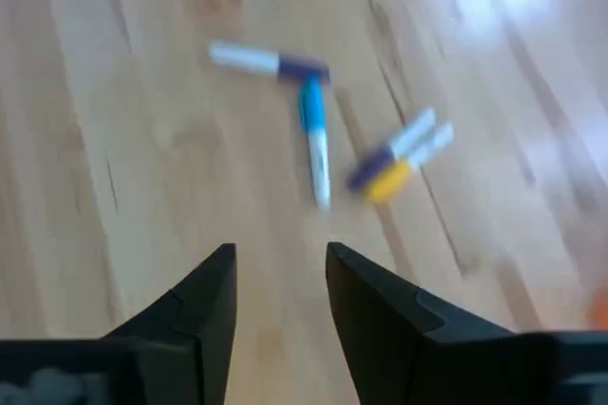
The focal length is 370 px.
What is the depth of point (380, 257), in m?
0.250
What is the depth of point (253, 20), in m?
0.274
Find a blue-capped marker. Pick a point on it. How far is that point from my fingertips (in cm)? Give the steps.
Where the fingertips would meet: pixel (288, 265), depth ≈ 10.9 cm
Blue-capped marker: pixel (312, 97), depth ≈ 25.6 cm
Forward = object depth - fingertip depth = 25.6 - 10.9 = 14.7 cm
Right of the fingertips ≈ 3.1 cm
Down from the fingertips ≈ -9.2 cm
Total distance = √(forward² + right² + down²) = √(14.7² + 3.1² + (-9.2)²) = 17.6 cm
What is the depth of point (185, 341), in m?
0.055
